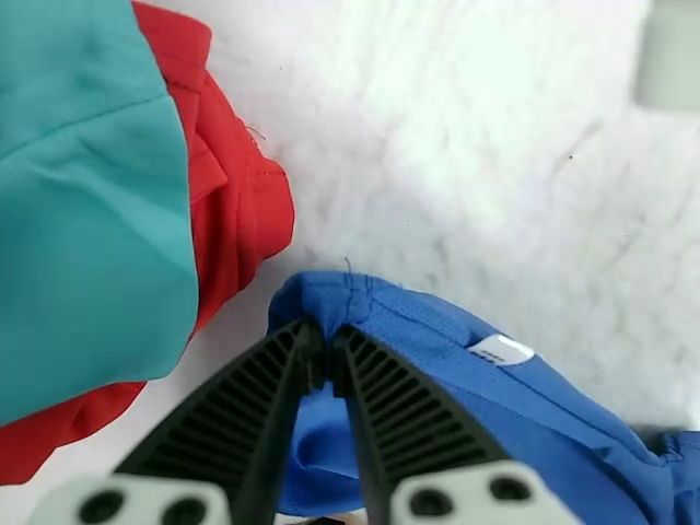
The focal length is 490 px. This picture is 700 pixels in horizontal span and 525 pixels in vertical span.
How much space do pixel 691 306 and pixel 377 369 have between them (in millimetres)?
178

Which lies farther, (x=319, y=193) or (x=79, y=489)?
(x=319, y=193)

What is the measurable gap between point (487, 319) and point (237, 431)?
15.0cm

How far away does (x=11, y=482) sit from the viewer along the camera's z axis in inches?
7.16

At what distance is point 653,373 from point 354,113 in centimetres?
18.4

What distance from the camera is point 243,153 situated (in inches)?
6.40

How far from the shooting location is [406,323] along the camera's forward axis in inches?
6.73

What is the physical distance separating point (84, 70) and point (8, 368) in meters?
0.077

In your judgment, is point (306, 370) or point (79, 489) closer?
point (79, 489)

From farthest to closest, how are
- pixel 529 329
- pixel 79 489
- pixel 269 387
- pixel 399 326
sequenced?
pixel 529 329, pixel 399 326, pixel 269 387, pixel 79 489

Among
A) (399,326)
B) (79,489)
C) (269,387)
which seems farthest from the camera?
(399,326)

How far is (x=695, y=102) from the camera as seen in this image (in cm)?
17.6

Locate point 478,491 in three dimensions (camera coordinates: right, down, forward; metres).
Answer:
(0.018, 0.033, 0.071)

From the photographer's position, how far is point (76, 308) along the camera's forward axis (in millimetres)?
136

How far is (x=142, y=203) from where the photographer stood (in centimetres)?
13.7

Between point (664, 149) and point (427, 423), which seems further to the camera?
point (664, 149)

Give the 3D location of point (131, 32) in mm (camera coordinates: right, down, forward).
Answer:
(-53, -56, 120)

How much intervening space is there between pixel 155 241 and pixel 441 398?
0.311 ft

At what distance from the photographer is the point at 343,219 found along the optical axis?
19.6 cm

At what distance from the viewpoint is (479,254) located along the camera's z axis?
0.667 feet

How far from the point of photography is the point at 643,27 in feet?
0.541

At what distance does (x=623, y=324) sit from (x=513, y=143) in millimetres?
100

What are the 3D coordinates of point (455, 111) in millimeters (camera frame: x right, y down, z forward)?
(38, -54, 177)
